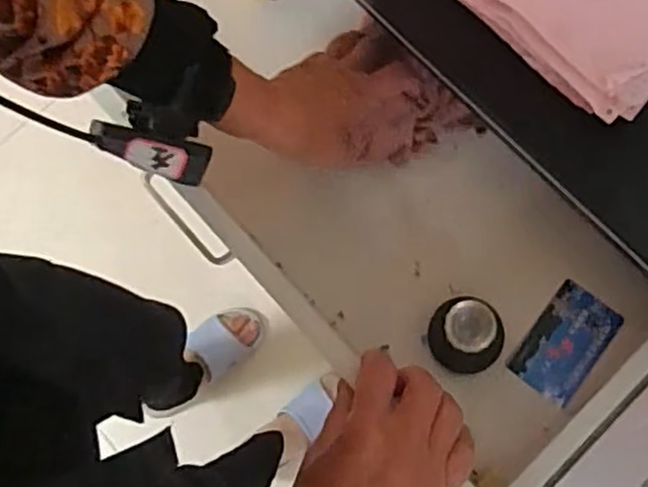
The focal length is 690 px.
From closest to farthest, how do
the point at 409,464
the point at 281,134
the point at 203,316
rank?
1. the point at 409,464
2. the point at 281,134
3. the point at 203,316

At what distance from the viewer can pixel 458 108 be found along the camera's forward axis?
543 mm

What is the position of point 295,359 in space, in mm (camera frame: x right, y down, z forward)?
(-49, 215, 1319)

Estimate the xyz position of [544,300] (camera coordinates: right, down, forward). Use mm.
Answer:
(174, 45, 528)

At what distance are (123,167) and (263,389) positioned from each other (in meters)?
0.511

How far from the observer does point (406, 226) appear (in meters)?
0.560

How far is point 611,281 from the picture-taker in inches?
20.38

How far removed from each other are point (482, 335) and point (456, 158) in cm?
16.6

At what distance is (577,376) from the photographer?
0.505 metres

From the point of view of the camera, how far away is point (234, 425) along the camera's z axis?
1.253 m

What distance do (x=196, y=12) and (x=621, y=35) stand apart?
270 mm

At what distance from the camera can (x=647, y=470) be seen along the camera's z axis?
0.787m

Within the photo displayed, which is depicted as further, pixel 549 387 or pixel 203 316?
pixel 203 316

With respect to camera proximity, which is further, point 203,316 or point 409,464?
point 203,316

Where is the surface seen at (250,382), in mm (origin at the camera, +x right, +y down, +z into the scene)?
(-131, 254, 1314)

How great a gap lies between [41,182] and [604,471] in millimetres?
1112

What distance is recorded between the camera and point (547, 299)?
0.527m

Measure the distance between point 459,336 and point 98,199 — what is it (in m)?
1.071

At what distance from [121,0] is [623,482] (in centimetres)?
74.4

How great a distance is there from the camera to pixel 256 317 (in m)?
1.357

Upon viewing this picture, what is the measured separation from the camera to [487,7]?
0.435 metres

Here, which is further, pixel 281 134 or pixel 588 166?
pixel 588 166

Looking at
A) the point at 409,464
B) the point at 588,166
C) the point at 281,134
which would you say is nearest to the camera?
the point at 409,464
